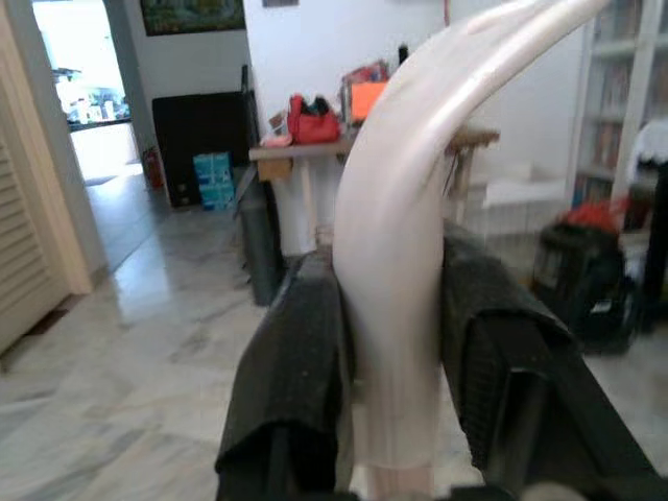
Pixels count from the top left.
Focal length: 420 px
> Okay, how far behind the spot at pixel (379,312) does the spot at pixel (411,444) sit? No need to be exact.
2 centimetres
> How far is the spot at pixel (606,476) from me, looking through this camera? No need to be exact.
8 centimetres
> Find the distance between the spot at pixel (136,464) and the spot at pixel (411,444). No need to be exact.
113 centimetres
> Is the spot at pixel (136,464) more in the foreground than the spot at pixel (385,453)?
Nope
> What distance separates the spot at pixel (606,476) from the spot at pixel (405,398)? No need to be exact.
4 centimetres
> Out of the spot at pixel (405,398) and the spot at pixel (147,429), which one is the farther away?
The spot at pixel (147,429)
> Roughly how far is the spot at pixel (147,429) from the spot at pixel (379,312) in the actual scene? No need to be exact.
124 centimetres
